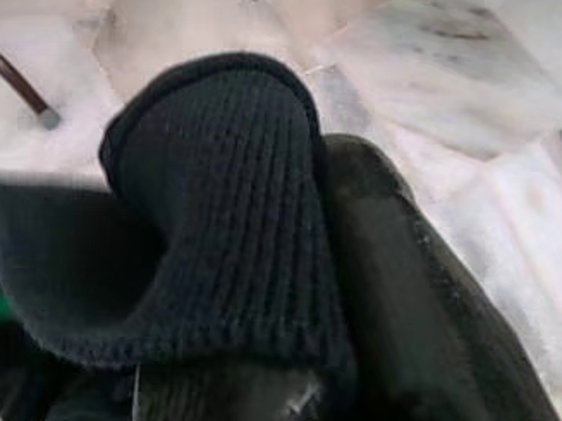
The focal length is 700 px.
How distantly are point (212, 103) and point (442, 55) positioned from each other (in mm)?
1082

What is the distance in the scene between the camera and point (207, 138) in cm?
7.6

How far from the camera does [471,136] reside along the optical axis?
1.05 meters

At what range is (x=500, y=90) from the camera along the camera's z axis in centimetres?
110.4

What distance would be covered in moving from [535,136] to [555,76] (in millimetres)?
128

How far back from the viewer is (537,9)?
120.2cm

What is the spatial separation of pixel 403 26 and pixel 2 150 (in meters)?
0.64

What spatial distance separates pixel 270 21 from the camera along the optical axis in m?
1.06

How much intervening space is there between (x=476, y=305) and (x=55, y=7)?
39.99 inches

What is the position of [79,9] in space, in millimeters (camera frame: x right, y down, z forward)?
(-295, -296, 993)

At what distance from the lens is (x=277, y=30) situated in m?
1.06

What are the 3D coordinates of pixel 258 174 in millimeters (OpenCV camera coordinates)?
(-2, -4, 71)

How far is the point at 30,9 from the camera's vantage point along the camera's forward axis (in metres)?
0.97

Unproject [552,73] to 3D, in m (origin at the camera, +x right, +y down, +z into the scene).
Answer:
(0.415, -0.214, 1.145)

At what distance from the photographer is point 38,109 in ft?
2.85

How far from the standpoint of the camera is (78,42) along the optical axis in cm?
96.6

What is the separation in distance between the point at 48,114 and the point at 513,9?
768 mm
